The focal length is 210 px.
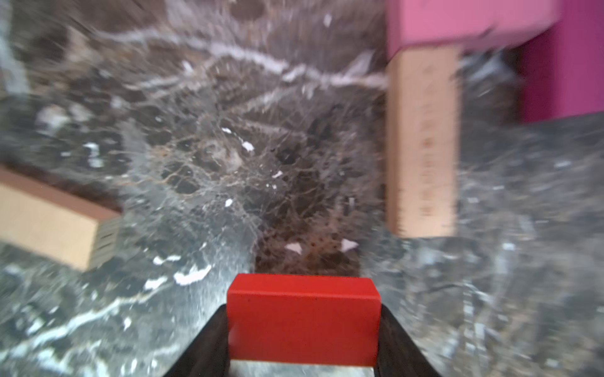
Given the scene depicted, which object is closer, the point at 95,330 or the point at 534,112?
the point at 534,112

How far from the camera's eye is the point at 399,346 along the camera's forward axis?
0.069 meters

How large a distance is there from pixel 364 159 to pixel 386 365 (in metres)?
0.080

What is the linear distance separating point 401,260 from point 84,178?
0.563 ft

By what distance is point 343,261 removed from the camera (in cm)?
11.3

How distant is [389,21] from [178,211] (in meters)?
0.134

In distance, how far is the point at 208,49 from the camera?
0.102 metres

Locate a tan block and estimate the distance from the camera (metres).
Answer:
(422,146), 0.091 metres

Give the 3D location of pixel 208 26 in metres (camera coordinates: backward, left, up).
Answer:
(-0.101, 0.043, 0.075)

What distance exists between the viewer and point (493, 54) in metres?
0.099

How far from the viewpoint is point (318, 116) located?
105mm

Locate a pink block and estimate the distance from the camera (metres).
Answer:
[457, 23], 0.085 metres

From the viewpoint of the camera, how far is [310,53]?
10.1 cm

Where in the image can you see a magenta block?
[562,82]

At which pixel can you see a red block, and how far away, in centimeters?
(304, 318), 8.3 centimeters

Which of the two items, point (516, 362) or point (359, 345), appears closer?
point (359, 345)

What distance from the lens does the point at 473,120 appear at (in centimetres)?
10.3

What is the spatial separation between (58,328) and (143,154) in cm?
10.9

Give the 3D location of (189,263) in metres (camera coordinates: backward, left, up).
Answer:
(-0.115, 0.060, -0.035)

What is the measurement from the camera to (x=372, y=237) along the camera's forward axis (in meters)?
0.111
